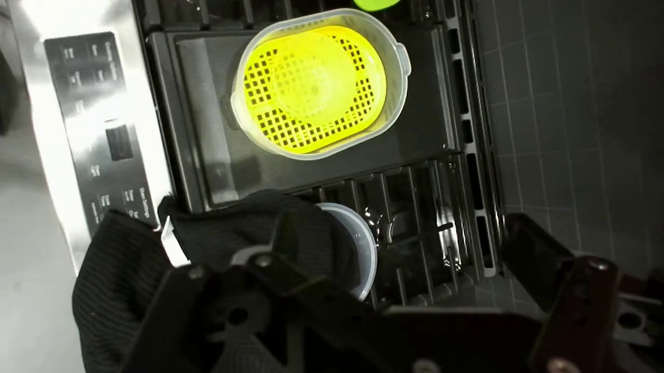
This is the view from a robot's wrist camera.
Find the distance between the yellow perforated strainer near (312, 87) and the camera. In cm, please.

54.1 centimetres

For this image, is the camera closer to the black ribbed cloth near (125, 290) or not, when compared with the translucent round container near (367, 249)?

Yes

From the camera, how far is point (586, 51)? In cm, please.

60.4 centimetres

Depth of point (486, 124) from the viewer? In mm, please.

747 millimetres

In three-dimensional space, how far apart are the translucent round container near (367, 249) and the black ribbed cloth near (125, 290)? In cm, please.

30.9 centimetres

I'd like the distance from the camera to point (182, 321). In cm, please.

8.9 centimetres

